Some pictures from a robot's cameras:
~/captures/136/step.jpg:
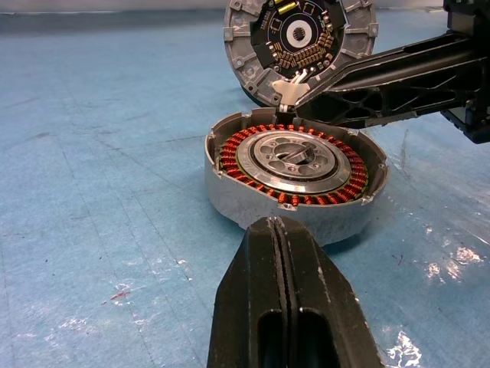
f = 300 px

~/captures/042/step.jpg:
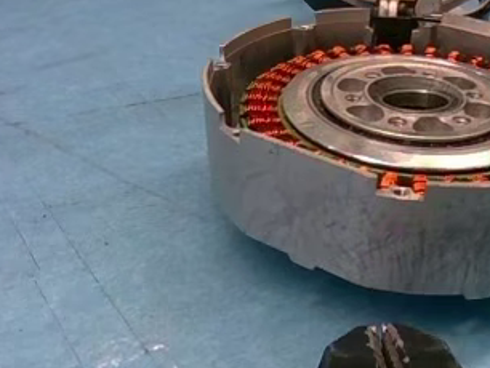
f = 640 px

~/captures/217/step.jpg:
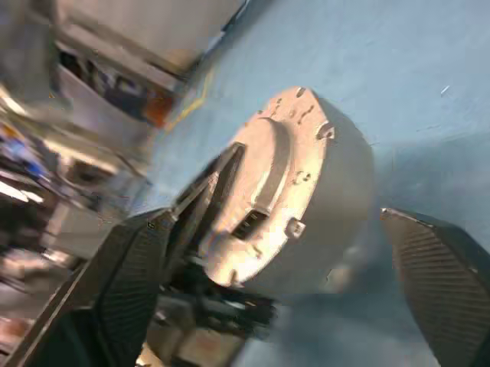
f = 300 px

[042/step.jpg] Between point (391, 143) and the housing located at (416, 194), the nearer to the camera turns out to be the housing located at (416, 194).
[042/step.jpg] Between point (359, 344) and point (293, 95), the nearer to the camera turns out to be point (359, 344).
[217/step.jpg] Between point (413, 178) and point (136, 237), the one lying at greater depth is point (413, 178).
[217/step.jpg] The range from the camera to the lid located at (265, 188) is 10 cm.
